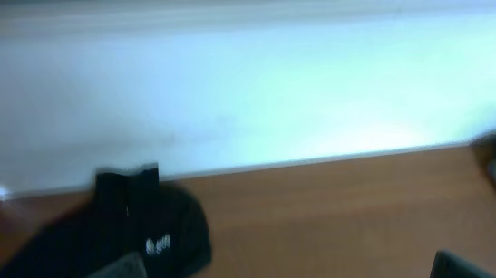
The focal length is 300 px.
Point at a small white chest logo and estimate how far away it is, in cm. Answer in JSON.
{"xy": [156, 247], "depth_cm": 57.1}
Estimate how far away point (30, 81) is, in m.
0.44
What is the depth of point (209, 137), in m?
0.60
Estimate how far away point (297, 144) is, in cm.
66.9
